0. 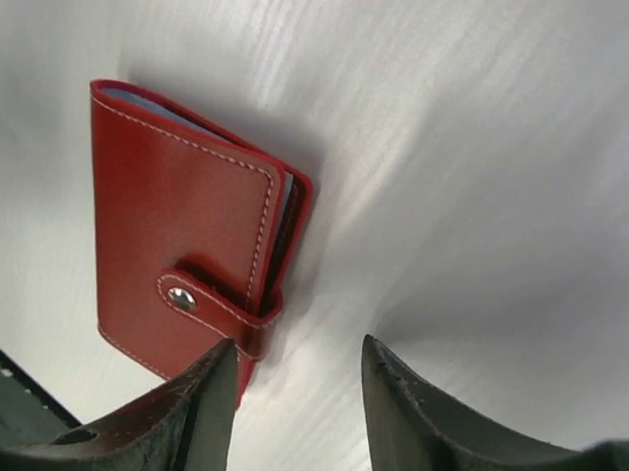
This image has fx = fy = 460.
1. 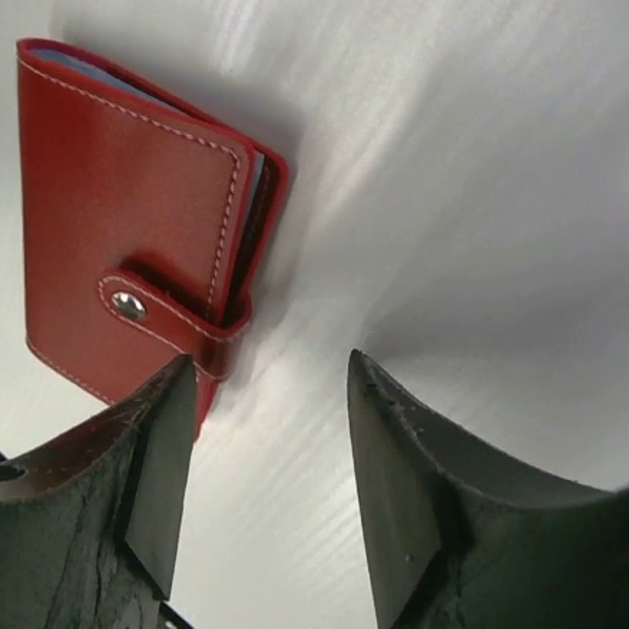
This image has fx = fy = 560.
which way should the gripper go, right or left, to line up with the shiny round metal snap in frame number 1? left
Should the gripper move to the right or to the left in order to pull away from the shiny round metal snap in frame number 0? right
